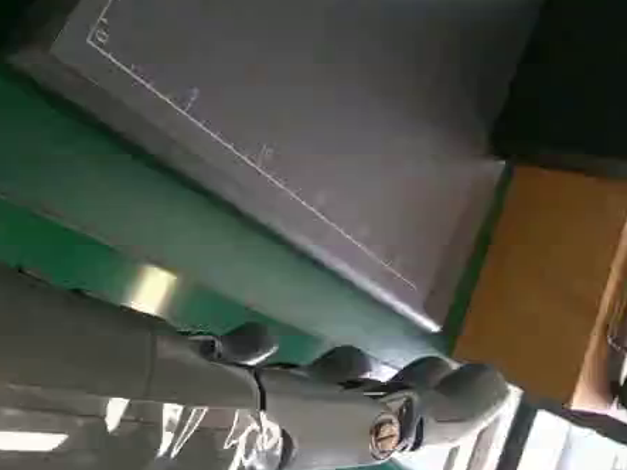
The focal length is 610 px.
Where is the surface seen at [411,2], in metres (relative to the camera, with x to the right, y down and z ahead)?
(0.056, -0.134, 0.342)

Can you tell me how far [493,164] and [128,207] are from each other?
0.302m

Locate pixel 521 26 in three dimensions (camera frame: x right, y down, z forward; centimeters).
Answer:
(15.8, -15.8, 44.7)

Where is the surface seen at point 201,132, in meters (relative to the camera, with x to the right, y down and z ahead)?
(-0.046, -0.043, 0.255)

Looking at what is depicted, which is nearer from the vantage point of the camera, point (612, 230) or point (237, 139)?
point (237, 139)

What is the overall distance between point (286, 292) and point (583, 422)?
109.17 inches

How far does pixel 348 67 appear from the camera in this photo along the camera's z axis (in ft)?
1.034

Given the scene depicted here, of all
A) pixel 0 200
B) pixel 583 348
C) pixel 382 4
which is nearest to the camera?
pixel 0 200

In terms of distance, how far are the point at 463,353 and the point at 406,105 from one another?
0.281m

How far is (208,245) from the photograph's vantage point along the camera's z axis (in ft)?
0.980

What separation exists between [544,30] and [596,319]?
23.9 cm

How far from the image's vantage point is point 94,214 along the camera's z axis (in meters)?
0.249

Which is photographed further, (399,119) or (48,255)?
(399,119)

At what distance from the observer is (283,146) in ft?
0.963

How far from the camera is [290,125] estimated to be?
29.3 centimetres

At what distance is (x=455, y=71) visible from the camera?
394 mm

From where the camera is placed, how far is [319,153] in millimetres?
314

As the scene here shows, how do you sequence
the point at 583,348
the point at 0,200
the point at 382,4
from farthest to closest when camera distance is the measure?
the point at 583,348, the point at 382,4, the point at 0,200

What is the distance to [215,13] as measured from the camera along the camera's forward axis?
244 millimetres

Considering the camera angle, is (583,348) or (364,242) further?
(583,348)

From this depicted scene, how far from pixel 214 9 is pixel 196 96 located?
3.6cm

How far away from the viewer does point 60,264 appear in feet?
0.808

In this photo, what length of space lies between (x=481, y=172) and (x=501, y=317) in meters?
0.155
